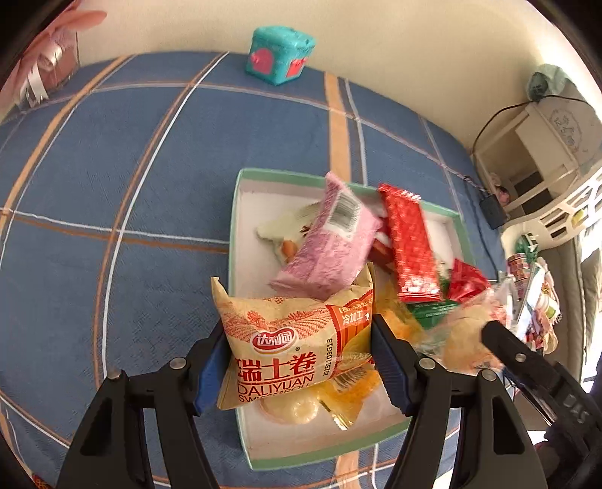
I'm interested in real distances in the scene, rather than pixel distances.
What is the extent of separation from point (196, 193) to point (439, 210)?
280 mm

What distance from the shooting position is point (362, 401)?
13.7 cm

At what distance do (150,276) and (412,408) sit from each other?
0.19 metres

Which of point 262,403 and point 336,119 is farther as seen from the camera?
point 336,119

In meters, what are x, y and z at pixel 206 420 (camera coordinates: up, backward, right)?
(-0.123, -0.133, -0.071)

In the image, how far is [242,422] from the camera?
135 millimetres

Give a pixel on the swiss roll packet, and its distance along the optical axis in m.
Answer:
[286, 350], 0.085 m

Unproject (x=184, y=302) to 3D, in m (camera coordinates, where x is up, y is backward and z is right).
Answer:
(-0.034, -0.159, -0.088)

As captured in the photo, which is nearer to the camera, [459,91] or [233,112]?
[233,112]

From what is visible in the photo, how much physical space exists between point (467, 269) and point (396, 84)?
16.66 inches

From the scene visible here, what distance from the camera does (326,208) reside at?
0.535ft

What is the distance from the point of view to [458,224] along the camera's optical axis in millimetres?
265

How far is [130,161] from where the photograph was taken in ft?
0.57

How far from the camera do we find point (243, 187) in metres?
0.19

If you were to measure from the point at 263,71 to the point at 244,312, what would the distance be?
346 mm

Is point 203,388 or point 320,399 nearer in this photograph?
point 203,388

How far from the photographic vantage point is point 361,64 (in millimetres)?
337

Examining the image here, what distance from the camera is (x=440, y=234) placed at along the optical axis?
0.28m
